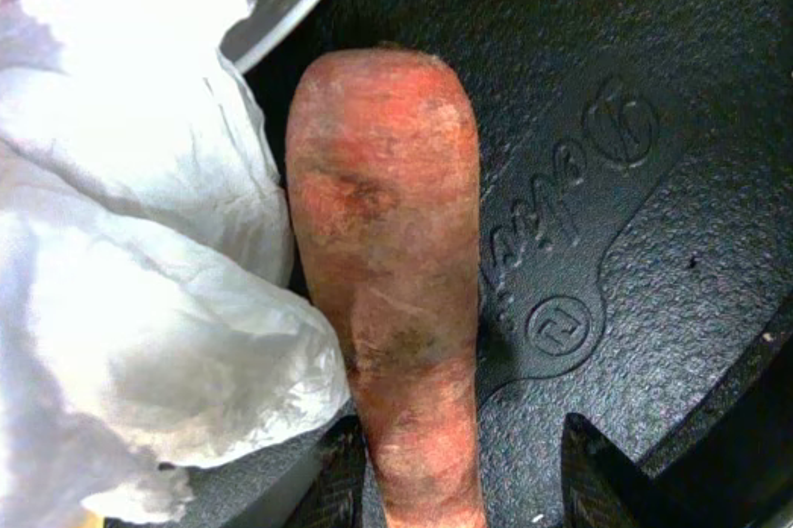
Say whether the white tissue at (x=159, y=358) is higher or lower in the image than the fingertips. higher
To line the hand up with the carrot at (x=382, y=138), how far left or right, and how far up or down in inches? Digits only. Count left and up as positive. (0.4, 2.3)
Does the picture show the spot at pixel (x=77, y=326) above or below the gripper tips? above
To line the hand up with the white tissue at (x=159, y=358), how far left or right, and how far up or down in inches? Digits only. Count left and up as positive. (1.3, 1.5)
